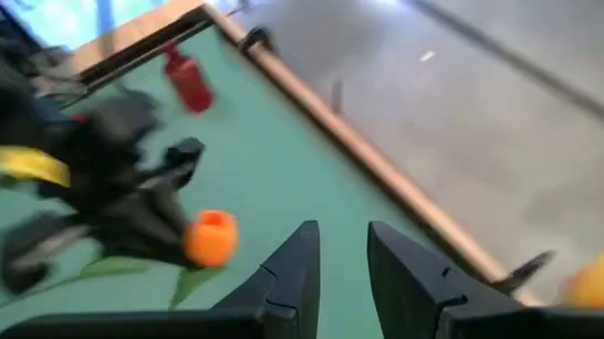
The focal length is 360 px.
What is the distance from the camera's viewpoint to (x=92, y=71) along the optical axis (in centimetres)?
73.8

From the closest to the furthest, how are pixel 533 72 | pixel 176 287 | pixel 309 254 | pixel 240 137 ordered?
1. pixel 309 254
2. pixel 176 287
3. pixel 240 137
4. pixel 533 72

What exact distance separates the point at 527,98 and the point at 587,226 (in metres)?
0.636

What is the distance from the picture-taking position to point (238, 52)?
728mm

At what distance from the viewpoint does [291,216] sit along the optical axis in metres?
0.530

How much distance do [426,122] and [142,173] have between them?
153.0 centimetres

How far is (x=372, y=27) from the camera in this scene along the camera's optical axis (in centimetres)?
201.1

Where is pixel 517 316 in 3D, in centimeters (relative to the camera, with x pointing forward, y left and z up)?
(4.1, -2.6, -1.7)

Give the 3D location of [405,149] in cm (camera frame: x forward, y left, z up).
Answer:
(156.6, -45.7, 8.7)

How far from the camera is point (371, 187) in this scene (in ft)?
1.762

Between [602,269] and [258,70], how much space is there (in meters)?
0.630

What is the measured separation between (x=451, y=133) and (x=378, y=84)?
1.436 feet

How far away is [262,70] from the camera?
2.273 ft

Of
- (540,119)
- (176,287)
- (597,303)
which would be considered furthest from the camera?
(540,119)

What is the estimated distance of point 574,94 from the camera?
1.594m

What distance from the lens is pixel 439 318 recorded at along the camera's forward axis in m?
0.059

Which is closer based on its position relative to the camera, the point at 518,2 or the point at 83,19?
the point at 518,2

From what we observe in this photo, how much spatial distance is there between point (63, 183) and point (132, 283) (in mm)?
301

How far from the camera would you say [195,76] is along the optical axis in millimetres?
607

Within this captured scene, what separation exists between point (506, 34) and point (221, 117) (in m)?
1.808

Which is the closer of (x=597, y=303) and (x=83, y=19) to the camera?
(x=597, y=303)

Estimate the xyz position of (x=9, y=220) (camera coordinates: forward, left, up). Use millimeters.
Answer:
(593, 471, -82)

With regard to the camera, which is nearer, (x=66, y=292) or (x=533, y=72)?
(x=66, y=292)
